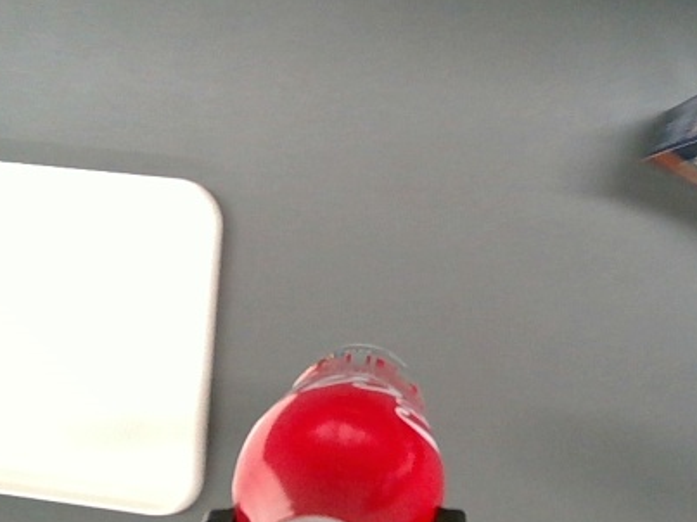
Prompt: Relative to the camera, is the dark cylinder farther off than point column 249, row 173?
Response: dark cylinder not found

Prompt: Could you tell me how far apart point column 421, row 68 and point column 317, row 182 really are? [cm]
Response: approx. 11.4 cm

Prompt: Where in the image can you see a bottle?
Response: column 326, row 498

